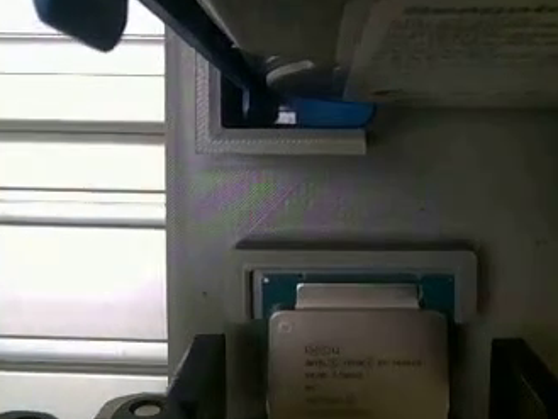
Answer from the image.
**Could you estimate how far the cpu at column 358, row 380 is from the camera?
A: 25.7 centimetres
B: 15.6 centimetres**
B

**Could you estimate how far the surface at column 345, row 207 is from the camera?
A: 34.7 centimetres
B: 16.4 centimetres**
B

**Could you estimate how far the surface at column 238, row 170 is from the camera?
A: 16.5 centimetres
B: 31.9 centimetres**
A

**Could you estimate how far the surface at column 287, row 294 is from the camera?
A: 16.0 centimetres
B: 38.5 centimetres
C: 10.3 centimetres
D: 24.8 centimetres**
A

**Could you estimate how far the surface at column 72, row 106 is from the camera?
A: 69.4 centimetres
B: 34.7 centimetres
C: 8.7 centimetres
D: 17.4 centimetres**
D

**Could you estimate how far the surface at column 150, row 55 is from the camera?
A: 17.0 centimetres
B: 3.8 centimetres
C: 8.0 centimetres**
A

